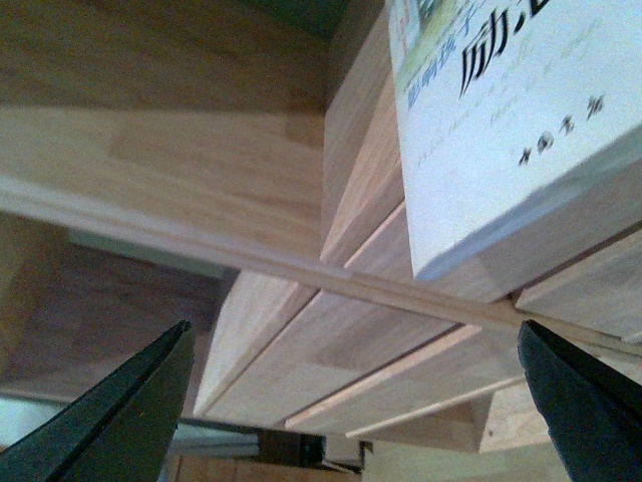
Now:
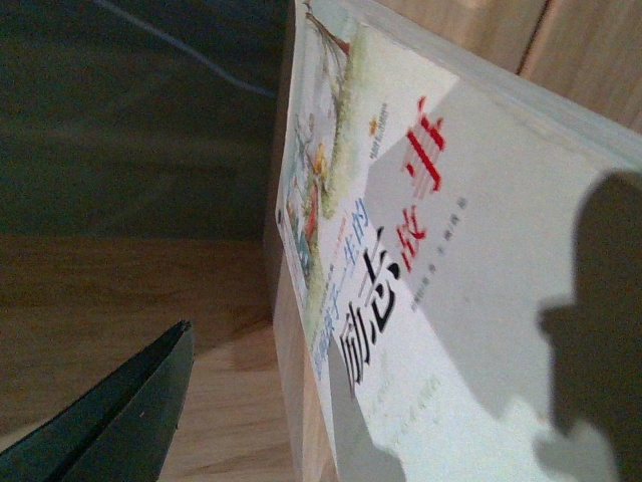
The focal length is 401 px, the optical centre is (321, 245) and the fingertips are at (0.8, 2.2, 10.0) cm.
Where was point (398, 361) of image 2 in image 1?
[547, 33]
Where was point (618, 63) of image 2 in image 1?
out of view
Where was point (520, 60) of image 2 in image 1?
out of view
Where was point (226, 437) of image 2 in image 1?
[269, 181]
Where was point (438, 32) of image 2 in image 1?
out of view
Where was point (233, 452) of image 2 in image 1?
[274, 193]
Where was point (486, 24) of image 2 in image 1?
out of view
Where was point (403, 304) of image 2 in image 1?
out of view
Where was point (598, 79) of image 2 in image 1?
out of view
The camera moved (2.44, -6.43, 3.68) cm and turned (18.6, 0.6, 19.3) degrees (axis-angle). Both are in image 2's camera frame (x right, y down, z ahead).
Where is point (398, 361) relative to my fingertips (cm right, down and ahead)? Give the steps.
In image 1: (547, 33)
Lens distortion: small
With the camera's turn undone = (547, 33) rotated by (-18.6, -0.6, -19.3) degrees = (462, 127)
Disparity in y = 127 − 361 = -234 px
Pixels from centre = 127 − 245 = -118 px
Depth = (focal length × move down − pixels from centre × move ahead) ÷ disparity = (401 × (-6.43) − (-118) × 3.68) ÷ (-234) = (-2578.43 − (-434.24)) ÷ (-234) = -2144.19 ÷ (-234) = 9.2 cm
Right of the camera = (x − centre x) × depth ÷ focal length = (398 − 321) × 9.2 ÷ 401 = 1.8 cm
Down from the camera = (y − centre y) × depth ÷ focal length = (361 − 245) × 9.2 ÷ 401 = 2.7 cm
From the fingertips = (right, down, depth) − fingertips = (1.8, 2.7, 9.2) − (0.8, 2.2, 10.0) = (1.0, 0.5, -0.8) cm
Between the fingers? yes
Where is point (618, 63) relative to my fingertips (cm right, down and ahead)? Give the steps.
In image 1: out of view, so can't triangulate
Depth ≈ 9.6 cm
Right of the camera = (x − centre x) × depth ÷ focal length = (618 − 321) × 9.6 ÷ 401 = 7.1 cm
Down from the camera = (y − centre y) × depth ÷ focal length = (63 − 245) × 9.6 ÷ 401 = -4.4 cm
From the fingertips = (right, down, depth) − fingertips = (7.1, -4.4, 9.6) − (0.8, 2.2, 10.0) = (6.3, -6.6, -0.4) cm
Between the fingers? no
